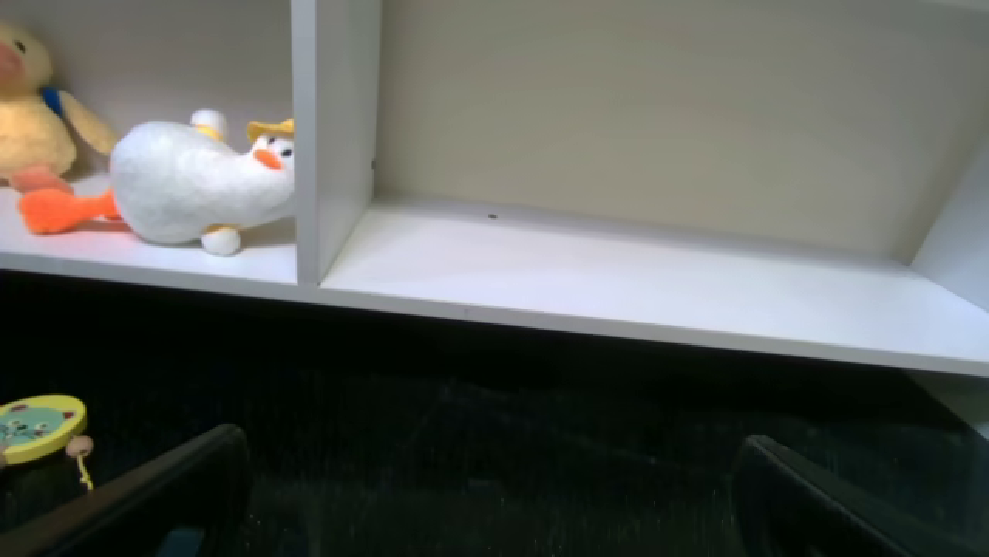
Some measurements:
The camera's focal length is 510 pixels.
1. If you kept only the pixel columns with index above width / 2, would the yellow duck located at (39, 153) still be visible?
No
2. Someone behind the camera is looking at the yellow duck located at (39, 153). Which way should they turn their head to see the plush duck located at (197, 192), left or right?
Right
